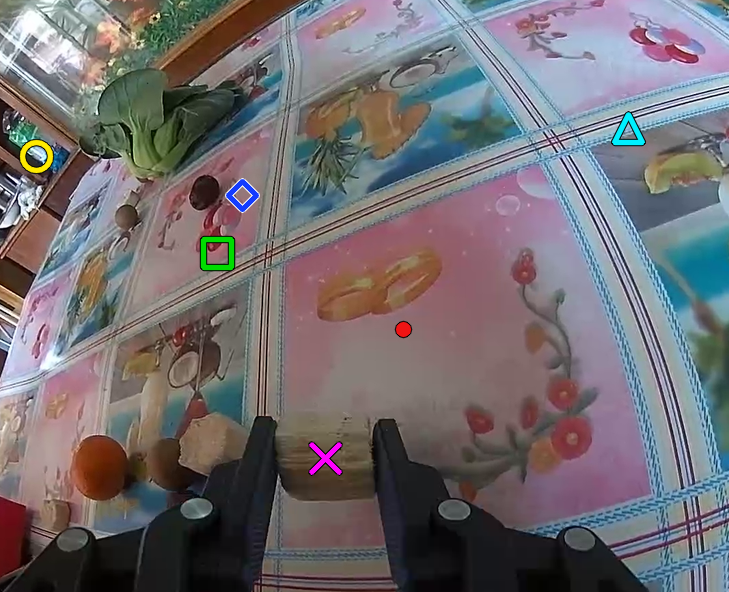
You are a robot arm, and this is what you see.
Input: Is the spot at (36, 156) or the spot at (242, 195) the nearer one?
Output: The spot at (242, 195)
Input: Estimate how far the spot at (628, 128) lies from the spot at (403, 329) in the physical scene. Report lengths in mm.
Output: Around 123 millimeters
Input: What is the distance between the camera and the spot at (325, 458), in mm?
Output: Around 104 millimeters
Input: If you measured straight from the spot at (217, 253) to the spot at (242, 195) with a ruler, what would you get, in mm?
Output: Around 43 millimeters
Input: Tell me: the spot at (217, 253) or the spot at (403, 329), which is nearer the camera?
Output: The spot at (403, 329)
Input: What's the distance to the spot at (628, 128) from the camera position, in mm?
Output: Around 136 millimeters
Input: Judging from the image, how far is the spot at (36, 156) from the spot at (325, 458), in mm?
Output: Around 1521 millimeters
